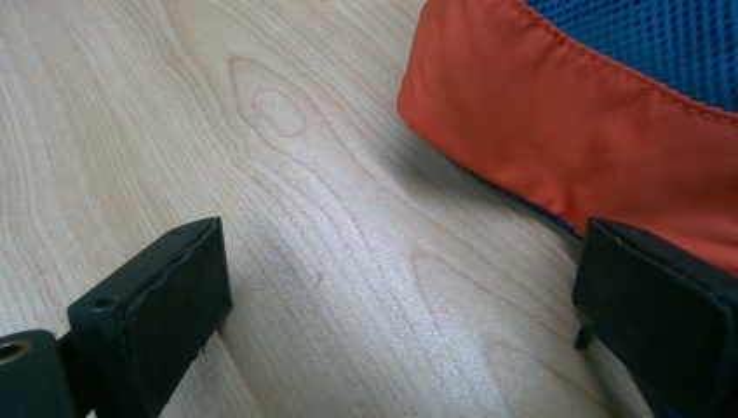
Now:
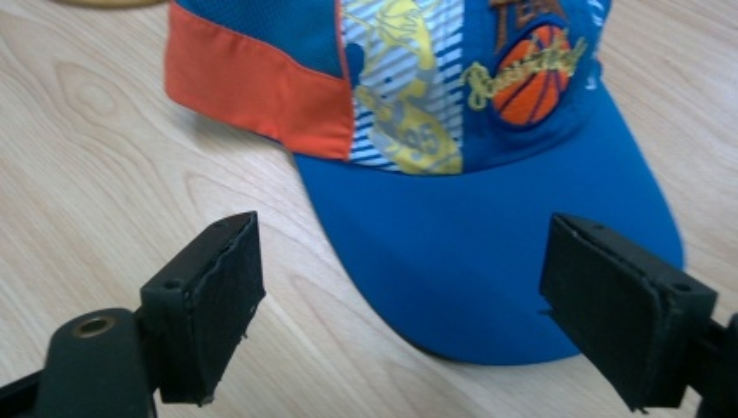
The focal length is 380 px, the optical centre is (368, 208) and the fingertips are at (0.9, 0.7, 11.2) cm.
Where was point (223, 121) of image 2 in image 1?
[480, 174]
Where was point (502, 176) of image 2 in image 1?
out of view
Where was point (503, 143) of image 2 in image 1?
out of view
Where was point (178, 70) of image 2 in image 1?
[441, 82]
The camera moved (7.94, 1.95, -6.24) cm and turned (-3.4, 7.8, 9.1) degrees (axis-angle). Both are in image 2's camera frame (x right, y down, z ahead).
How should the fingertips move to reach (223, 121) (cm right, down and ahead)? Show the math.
Same point in image 1: (480, 174)
Lens distortion: small
Without the rotation = (480, 174) rotated by (3.4, -7.8, -9.1) degrees = (418, 140)
Shift in x = 418 - 223 = 195 px
Pixels from centre = 418 - 368 = 50 px
Depth = (focal length * move right - pixels from centre * move ahead) / shift = (380 * 7.94 - 50 * (-6.24)) / 195 = (3017.2 - (-312)) / 195 = 3329.2 / 195 = 17.1 cm
Right of the camera = (x - centre x) * depth / focal length = (223 - 368) * 17.1 / 380 = -6.5 cm
Down from the camera = (y - centre y) * depth / focal length = (121 - 208) * 17.1 / 380 = -3.9 cm
From the fingertips = (right, down, depth) - fingertips = (-6.5, -3.9, 17.1) - (0.9, 0.7, 11.2) = (-7.4, -4.6, 5.9) cm
Is that point where the fingertips would close? no
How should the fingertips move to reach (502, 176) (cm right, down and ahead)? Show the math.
Same point in image 1: out of view, so can't triangulate
Estimated depth ≈ 15.4 cm
Right of the camera = (x - centre x) * depth / focal length = (502 - 368) * 15.4 / 380 = 5.4 cm
Down from the camera = (y - centre y) * depth / focal length = (176 - 208) * 15.4 / 380 = -1.3 cm
From the fingertips = (right, down, depth) - fingertips = (5.4, -1.3, 15.4) - (0.9, 0.7, 11.2) = (4.5, -2.0, 4.2) cm
Is that point where the fingertips would close? no
